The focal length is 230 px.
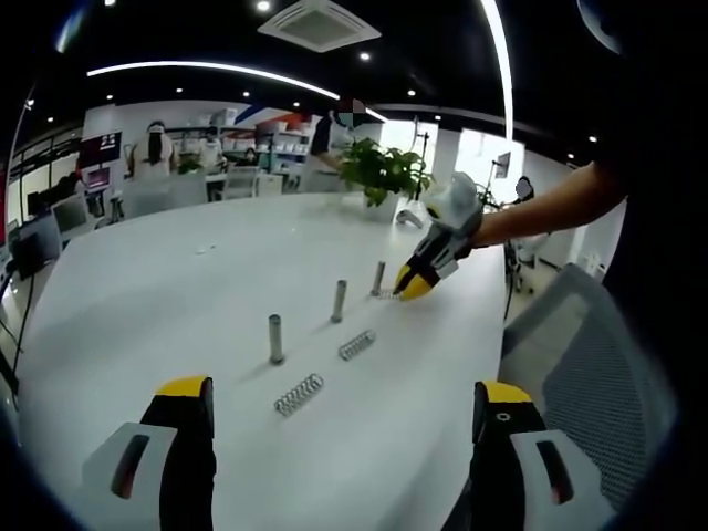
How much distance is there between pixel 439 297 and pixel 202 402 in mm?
400

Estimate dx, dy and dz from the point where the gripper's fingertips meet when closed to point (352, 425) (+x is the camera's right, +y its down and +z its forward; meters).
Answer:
(-0.002, 0.073, 0.057)

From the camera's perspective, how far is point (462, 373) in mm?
237

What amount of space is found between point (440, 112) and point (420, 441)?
221.04 inches

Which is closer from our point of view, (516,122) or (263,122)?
(516,122)

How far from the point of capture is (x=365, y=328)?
0.991 ft

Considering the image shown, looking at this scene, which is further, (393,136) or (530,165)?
(393,136)

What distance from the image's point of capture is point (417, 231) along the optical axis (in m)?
0.846

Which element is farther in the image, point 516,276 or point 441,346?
point 516,276

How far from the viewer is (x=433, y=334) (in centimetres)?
30.2

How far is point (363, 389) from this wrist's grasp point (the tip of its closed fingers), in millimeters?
111

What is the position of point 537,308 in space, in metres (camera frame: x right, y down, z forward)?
(0.303, 0.055, 0.289)

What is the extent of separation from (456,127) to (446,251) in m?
5.255

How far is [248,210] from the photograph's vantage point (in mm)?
850

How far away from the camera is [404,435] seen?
0.542 ft

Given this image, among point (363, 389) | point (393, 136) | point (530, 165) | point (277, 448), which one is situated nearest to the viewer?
point (277, 448)

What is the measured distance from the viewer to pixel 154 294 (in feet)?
0.914

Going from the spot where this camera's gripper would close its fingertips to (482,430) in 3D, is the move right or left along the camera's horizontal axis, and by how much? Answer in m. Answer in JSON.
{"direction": "right", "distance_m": 0.048}

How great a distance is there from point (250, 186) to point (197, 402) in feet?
10.351

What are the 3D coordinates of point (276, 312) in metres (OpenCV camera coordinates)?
(-0.102, 0.053, 0.305)

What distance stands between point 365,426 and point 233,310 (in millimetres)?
226

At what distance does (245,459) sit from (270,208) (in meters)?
0.923

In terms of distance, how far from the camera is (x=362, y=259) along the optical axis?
0.516 meters

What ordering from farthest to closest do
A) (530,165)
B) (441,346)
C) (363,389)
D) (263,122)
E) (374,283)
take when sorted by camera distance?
(263,122) > (530,165) > (374,283) > (441,346) > (363,389)

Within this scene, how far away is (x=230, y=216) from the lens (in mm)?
746

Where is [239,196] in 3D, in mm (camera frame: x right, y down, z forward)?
(-1426, -995, 2641)

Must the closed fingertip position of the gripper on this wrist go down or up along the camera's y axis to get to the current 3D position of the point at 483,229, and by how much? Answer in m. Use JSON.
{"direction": "up", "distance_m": 0.123}
